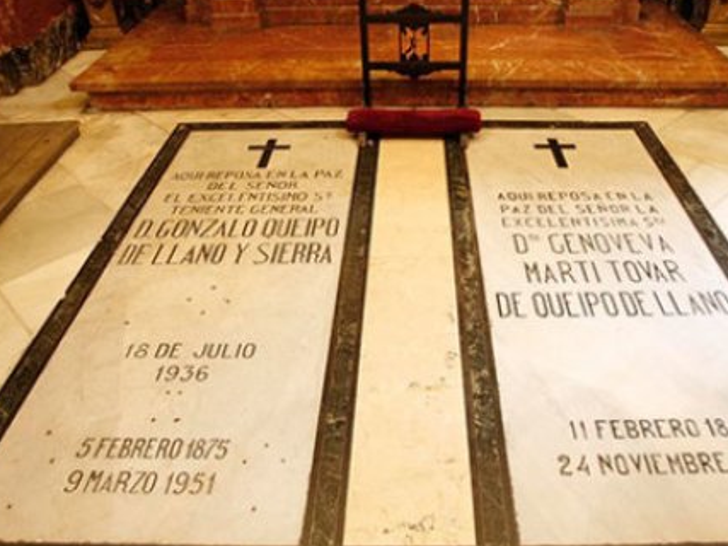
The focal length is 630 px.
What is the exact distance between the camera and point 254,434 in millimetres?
1777

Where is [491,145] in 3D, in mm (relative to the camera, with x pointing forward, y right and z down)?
(3133, 644, -637)

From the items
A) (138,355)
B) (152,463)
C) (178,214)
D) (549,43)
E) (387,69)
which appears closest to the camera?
(152,463)

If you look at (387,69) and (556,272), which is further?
(387,69)

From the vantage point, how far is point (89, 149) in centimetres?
335

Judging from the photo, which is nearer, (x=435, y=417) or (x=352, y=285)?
(x=435, y=417)

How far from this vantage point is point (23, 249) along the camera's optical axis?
263 centimetres

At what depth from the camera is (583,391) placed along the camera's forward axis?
5.96 ft

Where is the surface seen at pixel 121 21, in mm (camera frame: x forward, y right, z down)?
(4865, -1804, -1885)

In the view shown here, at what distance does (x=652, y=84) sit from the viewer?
11.2ft

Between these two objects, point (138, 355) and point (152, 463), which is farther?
point (138, 355)

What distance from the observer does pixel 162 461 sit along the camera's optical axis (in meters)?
1.73

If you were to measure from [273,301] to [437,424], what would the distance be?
0.78 meters

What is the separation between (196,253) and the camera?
8.19ft

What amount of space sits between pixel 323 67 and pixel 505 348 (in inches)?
92.2

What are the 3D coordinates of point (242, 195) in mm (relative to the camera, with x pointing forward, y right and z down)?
(2824, -527, -341)

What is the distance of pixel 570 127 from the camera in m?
3.28

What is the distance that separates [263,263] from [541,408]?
1.17m

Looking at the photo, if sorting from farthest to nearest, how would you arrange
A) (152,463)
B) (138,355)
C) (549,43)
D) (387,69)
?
1. (549,43)
2. (387,69)
3. (138,355)
4. (152,463)

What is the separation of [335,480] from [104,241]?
1.53 metres

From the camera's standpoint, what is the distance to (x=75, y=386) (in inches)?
77.8

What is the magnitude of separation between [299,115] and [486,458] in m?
2.45

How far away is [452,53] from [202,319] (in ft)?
8.02
